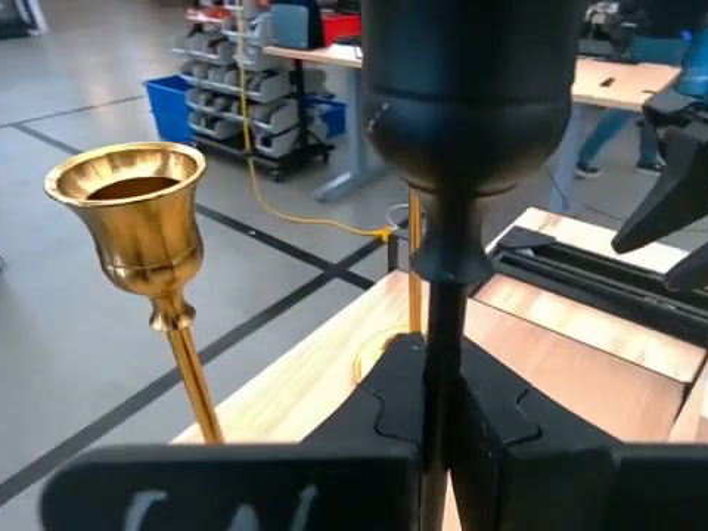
Estimate the camera's range to the point at column 12, row 136. [m] Answer: 3.68m, roughly.
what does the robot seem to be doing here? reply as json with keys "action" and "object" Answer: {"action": "gripping or handling", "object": "black candlestick-like holder"}
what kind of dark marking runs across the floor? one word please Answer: lines
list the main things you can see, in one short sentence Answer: there's a black cup-topped holder, a gold one, black gripper fingers, wooden tables, a yellow cable, a rack of grey bins and some blue bins.
What is the depth value of the black candle stick holder at column 462, row 133 (m)? Answer: Somewhere near 0.07m.
